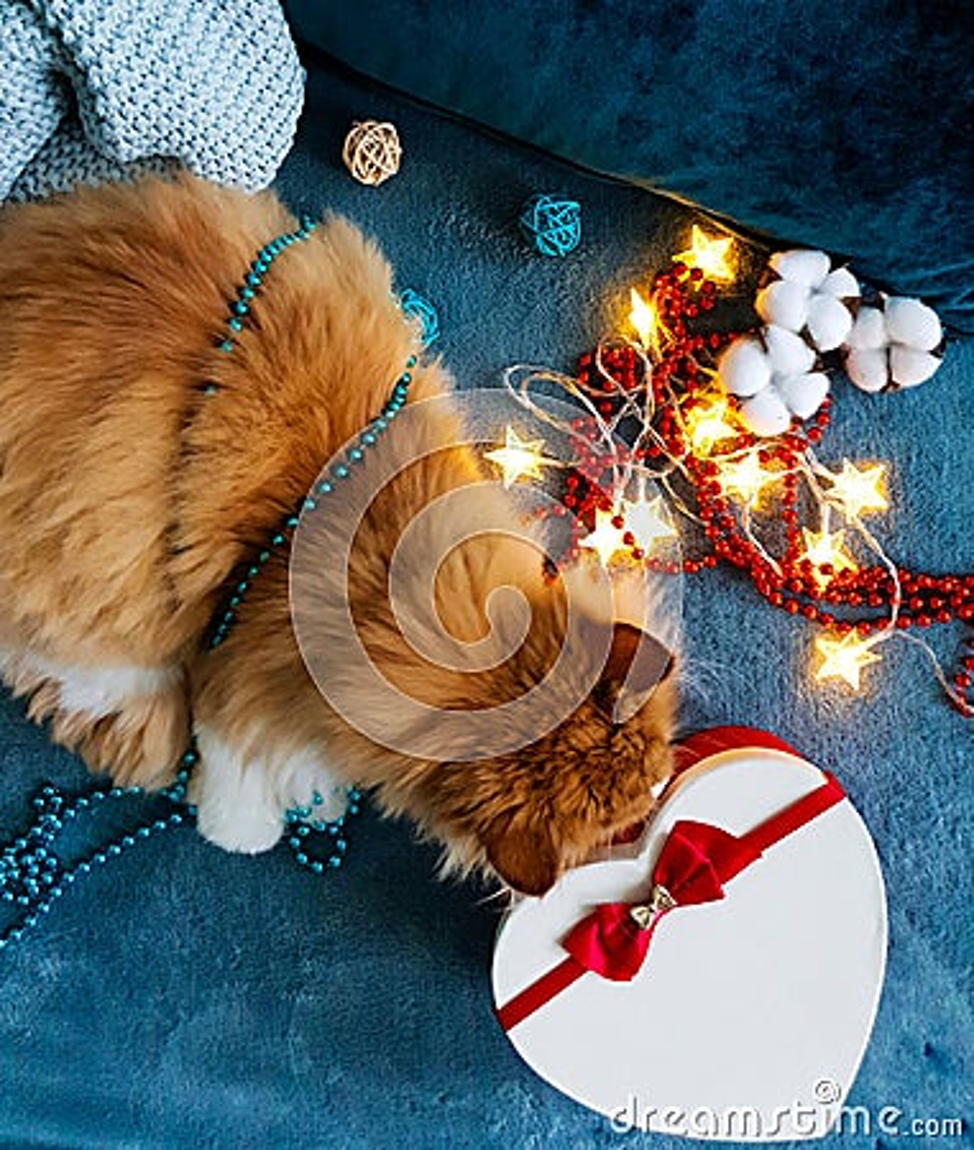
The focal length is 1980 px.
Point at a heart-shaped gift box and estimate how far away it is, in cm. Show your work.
Position in the image: (709, 954)
Opposite edges: (586, 1102), (842, 796)
Size in the image = sqrt((842 - 586)^2 + (1102 - 796)^2) = 399 px
Physical size ≈ 18.1 cm
Depth = focal length * physical size / size in the image = 1980 * 18.1 / 399 = 89.8 cm
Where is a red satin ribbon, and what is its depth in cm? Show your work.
Position in the image: (681, 888)
Opposite edges: (499, 1018), (832, 775)
Size in the image = sqrt((832 - 499)^2 + (1018 - 775)^2) = 412 px
Physical size ≈ 18.3 cm
Depth = focal length * physical size / size in the image = 1980 * 18.3 / 412 = 87.9 cm
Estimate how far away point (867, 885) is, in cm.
90.8
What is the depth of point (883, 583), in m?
0.966
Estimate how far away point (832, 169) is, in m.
0.882
